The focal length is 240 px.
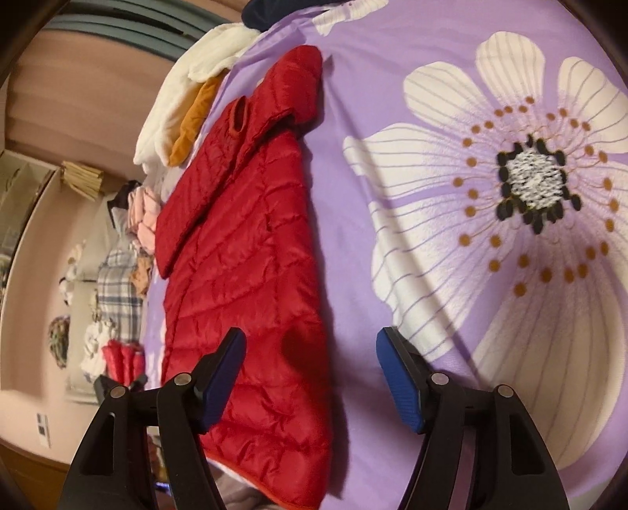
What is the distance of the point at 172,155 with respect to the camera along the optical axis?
551 millimetres

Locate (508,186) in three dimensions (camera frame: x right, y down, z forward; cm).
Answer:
(8.9, -3.8, 7.9)

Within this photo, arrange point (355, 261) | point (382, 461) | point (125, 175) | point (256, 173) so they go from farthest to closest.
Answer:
point (125, 175) → point (256, 173) → point (355, 261) → point (382, 461)

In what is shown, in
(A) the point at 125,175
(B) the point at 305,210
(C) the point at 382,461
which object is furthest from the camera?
(A) the point at 125,175

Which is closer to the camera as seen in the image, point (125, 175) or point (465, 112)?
point (465, 112)

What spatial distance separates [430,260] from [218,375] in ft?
0.340

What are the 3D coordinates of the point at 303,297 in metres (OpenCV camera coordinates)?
(-0.005, 0.016, 0.139)

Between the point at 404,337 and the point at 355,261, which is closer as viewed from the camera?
the point at 404,337

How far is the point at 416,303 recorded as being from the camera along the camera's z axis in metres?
0.100

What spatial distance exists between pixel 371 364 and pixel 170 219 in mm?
422

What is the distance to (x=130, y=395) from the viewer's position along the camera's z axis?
6.2cm

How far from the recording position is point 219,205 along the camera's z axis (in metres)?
0.274

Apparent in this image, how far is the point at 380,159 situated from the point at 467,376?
0.427 feet

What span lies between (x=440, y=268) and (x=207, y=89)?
2.086 ft

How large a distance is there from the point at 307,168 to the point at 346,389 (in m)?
0.169

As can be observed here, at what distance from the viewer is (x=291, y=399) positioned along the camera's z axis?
0.121 m

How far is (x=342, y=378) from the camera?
0.399ft

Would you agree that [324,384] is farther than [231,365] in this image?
Yes

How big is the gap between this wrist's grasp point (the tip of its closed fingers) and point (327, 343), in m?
0.011

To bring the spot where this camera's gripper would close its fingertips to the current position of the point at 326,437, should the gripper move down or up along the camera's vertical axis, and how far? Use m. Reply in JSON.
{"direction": "down", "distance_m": 0.049}

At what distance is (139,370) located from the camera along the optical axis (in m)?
0.641

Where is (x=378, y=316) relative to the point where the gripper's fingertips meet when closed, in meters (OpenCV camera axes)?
(0.032, -0.013, -0.013)

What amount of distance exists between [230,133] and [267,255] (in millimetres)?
175

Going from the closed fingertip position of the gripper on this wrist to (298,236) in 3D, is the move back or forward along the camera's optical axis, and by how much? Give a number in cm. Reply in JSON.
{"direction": "forward", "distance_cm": 2.9}

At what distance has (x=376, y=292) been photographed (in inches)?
4.75

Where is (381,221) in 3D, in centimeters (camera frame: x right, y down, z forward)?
(3.6, -2.5, 12.0)

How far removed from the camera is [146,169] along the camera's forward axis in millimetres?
658
